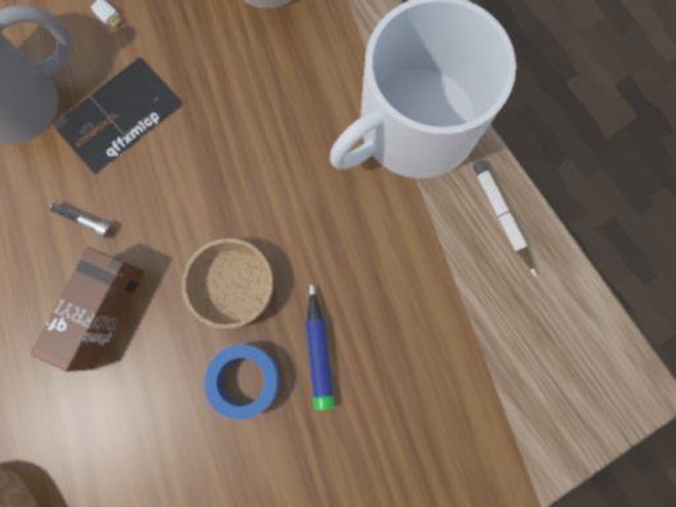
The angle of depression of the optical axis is 80 degrees.
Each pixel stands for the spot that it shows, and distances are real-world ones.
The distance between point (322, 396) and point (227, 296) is 9.8 cm.
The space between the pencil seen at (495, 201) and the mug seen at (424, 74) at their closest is 0.8 cm.
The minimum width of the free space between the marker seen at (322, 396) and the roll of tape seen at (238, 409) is 2.2 cm.
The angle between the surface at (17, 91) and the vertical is 0 degrees.
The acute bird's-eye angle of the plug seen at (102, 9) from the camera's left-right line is 42 degrees.
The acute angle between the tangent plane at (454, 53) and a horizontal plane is 90 degrees.
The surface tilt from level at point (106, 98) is 0 degrees.
